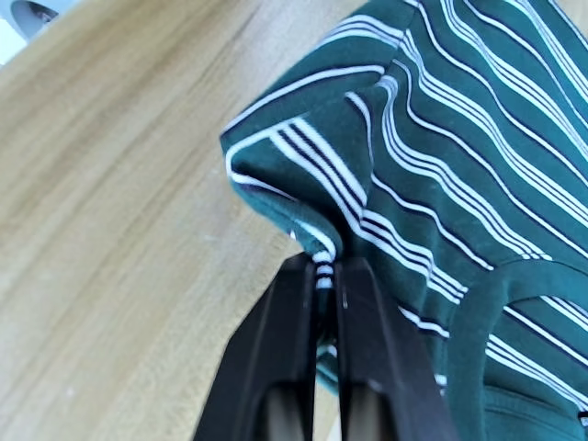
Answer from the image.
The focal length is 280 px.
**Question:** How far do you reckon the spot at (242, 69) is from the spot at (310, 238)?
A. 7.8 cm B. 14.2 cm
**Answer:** A. 7.8 cm

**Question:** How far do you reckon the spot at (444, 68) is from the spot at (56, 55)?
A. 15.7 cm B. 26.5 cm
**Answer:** A. 15.7 cm

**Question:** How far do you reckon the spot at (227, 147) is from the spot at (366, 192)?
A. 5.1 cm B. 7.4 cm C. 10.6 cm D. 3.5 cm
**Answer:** A. 5.1 cm

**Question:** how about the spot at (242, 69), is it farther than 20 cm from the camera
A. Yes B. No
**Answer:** B. No

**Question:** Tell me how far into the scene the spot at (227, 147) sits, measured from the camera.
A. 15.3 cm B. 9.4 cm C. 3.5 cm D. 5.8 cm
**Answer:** B. 9.4 cm

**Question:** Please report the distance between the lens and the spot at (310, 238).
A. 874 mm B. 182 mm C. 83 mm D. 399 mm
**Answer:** C. 83 mm

